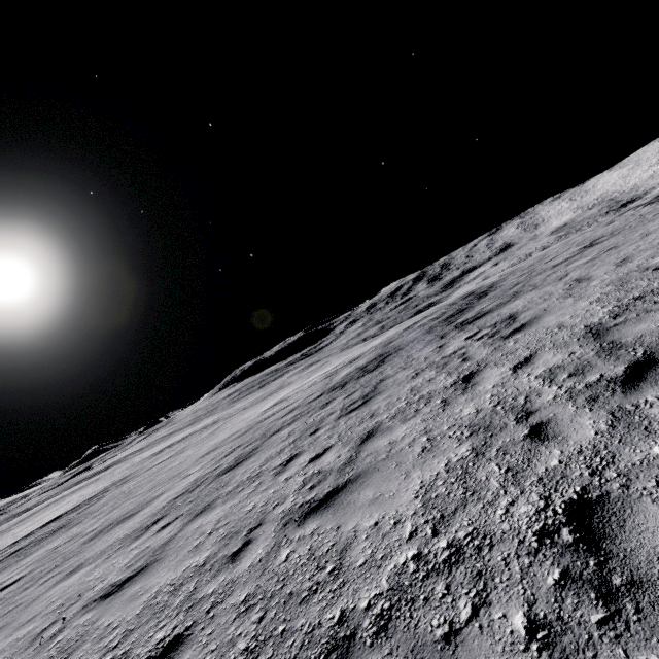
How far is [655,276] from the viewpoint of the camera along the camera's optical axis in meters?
6.30

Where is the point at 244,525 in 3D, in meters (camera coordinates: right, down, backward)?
(-1.35, 3.12, -5.24)

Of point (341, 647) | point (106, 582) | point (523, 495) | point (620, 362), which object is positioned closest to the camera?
point (341, 647)

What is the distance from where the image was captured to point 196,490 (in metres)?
9.23

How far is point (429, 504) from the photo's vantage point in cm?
340

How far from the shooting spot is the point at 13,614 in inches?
284

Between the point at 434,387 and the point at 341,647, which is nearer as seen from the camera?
the point at 341,647

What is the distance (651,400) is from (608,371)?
918 millimetres

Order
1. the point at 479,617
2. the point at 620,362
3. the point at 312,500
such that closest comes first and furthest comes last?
1. the point at 479,617
2. the point at 620,362
3. the point at 312,500

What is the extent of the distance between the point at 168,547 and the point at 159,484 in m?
8.56

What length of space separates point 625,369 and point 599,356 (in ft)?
2.06

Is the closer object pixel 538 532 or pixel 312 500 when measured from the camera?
pixel 538 532

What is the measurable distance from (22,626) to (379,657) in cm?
807

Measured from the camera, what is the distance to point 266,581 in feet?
11.8

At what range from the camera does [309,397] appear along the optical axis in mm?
14523

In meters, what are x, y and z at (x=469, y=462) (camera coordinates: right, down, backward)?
(1.58, 1.51, -3.72)

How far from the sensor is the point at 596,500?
8.08 ft

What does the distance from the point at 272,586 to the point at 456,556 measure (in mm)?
2028

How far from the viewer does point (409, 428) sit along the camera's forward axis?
549 centimetres

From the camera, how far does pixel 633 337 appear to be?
4.49 meters

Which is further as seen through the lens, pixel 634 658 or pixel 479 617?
pixel 479 617

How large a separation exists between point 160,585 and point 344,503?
309 centimetres

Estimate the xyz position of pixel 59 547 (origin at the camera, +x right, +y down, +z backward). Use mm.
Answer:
(-9626, 7756, -11734)
